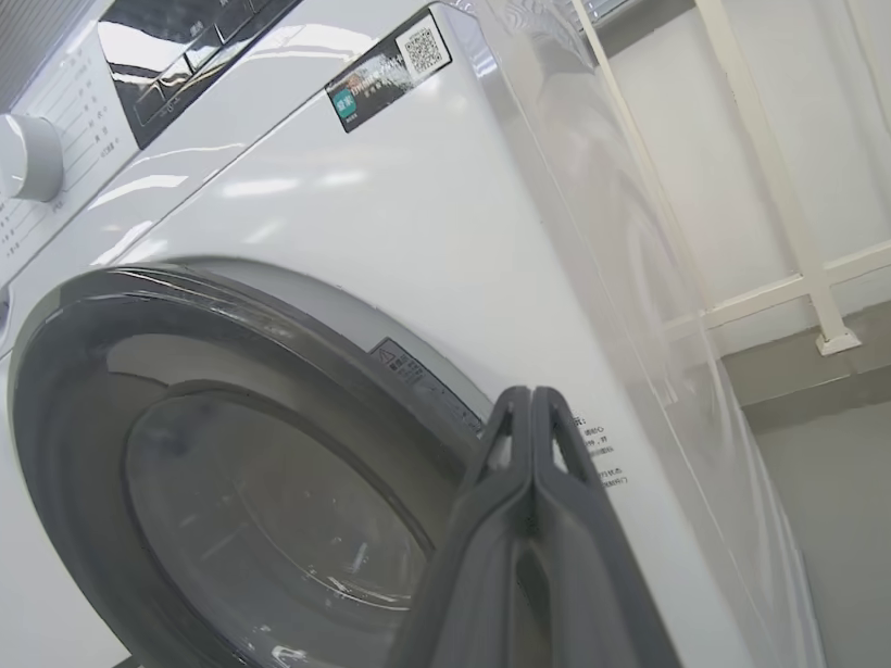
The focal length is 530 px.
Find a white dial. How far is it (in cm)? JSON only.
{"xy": [24, 139], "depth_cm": 30.4}
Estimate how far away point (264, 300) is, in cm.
25.5
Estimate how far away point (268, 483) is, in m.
0.43
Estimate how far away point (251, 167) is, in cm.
26.9
